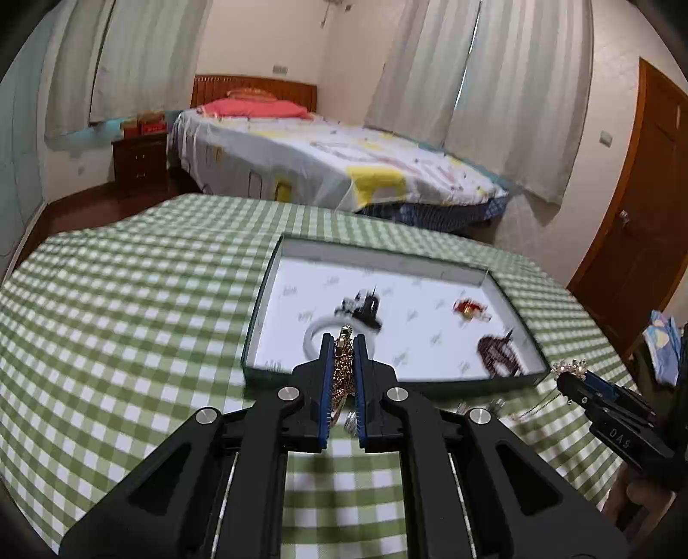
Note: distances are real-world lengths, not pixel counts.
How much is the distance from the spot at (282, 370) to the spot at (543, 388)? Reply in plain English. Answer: roughly 12.6 inches
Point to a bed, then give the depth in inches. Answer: (327, 159), 24.6 inches
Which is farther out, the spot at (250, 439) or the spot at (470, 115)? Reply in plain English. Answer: The spot at (470, 115), by depth.
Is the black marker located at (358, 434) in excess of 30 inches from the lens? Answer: I can't spot any black marker.
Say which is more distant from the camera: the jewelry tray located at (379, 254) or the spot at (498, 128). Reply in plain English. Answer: Probably the spot at (498, 128).
